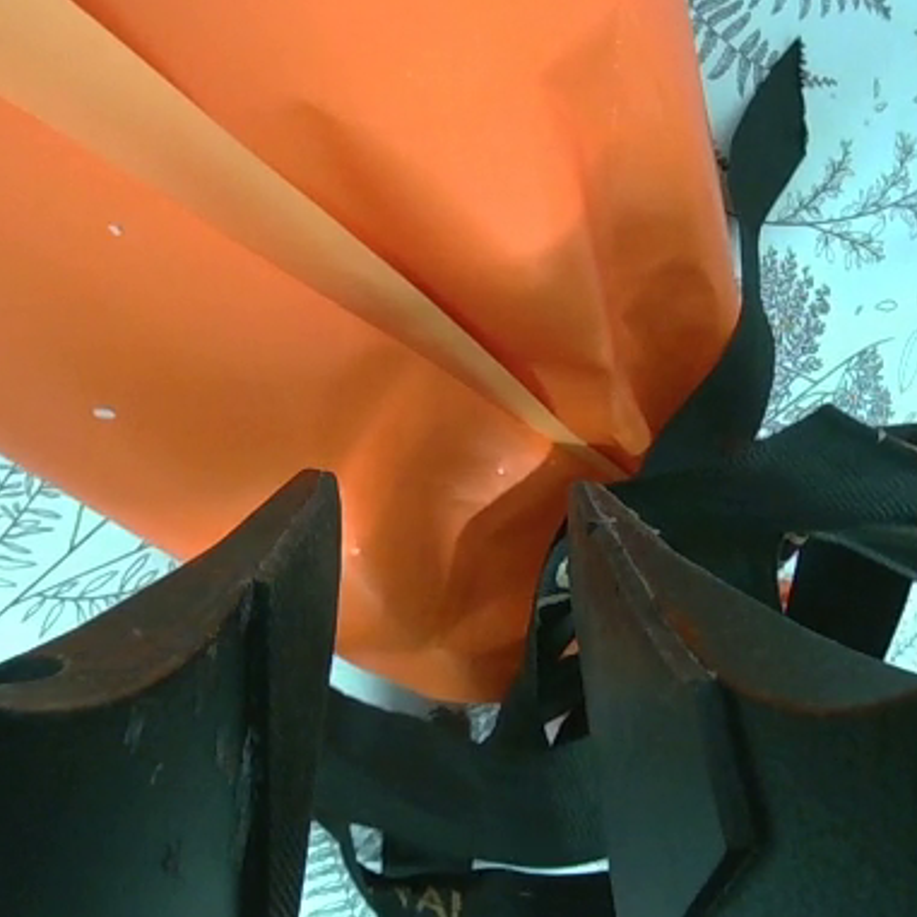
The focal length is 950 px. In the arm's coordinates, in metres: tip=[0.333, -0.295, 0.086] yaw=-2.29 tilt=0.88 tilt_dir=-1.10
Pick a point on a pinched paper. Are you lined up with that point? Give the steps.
Pinched paper: pixel (285, 160)
Where the gripper would land if lowered vertically: (393, 469)
Error right in the image: about -0.020 m
Error up in the image: about 0.054 m
Image right, in the arm's axes = (cos(yaw), sin(yaw)) = (cos(-2.29), sin(-2.29)) = (-0.659, -0.752)
Image up, in the arm's axes = (-sin(yaw), cos(yaw)) = (0.752, -0.659)
Move = error right * image right + error up * image up = -0.020 * (-0.659, -0.752) + 0.054 * (0.752, -0.659) = (0.054, -0.021) m
New position = tip + move = (0.333, -0.295) + (0.054, -0.021) = (0.387, -0.316) m
Distance to move = sqrt(0.054^2 + (-0.021)^2) = 0.058 m
Lined up (within 0.02 m)? 0.058 >= 0.02, so no
